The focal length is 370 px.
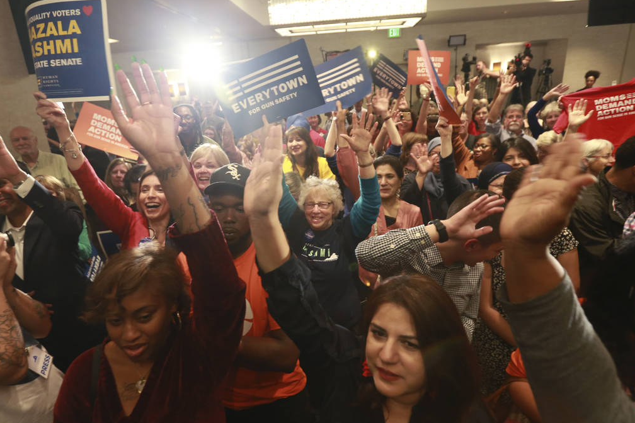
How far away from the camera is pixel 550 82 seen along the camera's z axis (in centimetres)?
1092

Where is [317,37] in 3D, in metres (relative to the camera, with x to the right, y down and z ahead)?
(0.01, -5.42, 11.48)

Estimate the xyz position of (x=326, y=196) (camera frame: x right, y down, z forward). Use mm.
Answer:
(53, -97, 2301)

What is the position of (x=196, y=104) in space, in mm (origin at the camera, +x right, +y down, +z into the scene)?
(-2828, -2503, 8584)

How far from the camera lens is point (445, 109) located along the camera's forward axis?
271 centimetres

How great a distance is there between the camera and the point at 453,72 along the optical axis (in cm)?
1110

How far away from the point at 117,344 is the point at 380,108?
9.75 ft

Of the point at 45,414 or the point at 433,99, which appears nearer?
the point at 45,414

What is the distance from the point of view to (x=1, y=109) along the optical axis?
3319 mm

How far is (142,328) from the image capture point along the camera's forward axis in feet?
3.63

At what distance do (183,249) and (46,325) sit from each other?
3.30ft

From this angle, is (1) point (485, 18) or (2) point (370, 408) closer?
(2) point (370, 408)

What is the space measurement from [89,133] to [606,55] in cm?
1300

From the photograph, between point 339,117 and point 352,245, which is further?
point 339,117

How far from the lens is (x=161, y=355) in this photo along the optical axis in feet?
3.71

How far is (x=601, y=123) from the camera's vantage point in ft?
11.0

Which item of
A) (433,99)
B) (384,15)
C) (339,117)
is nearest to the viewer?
(339,117)

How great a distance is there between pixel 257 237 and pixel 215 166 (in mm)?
1753

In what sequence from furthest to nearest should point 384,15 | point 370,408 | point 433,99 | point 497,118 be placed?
point 433,99 > point 384,15 > point 497,118 > point 370,408

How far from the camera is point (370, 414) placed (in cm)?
114

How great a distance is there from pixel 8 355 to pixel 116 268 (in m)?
0.52

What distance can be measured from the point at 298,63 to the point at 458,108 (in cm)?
295

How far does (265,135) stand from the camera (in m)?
1.53
